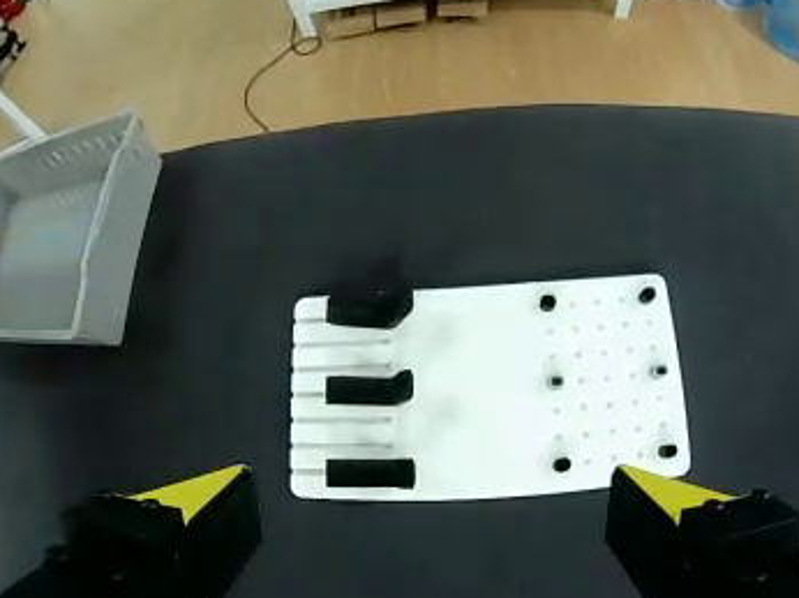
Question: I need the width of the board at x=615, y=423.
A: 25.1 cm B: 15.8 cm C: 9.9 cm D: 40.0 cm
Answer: B: 15.8 cm

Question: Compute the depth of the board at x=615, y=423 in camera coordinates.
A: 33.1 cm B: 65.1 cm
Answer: A: 33.1 cm

